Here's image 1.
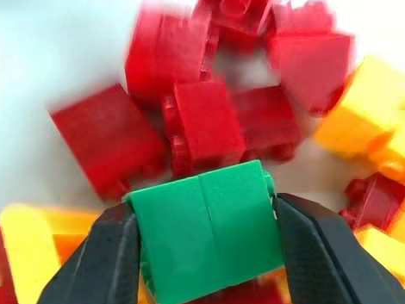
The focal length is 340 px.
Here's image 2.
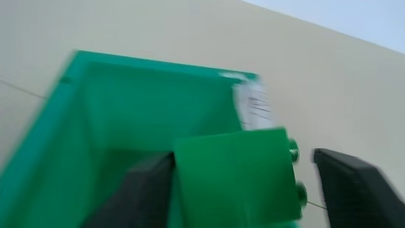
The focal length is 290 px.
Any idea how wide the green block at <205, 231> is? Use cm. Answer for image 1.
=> 3.8 cm
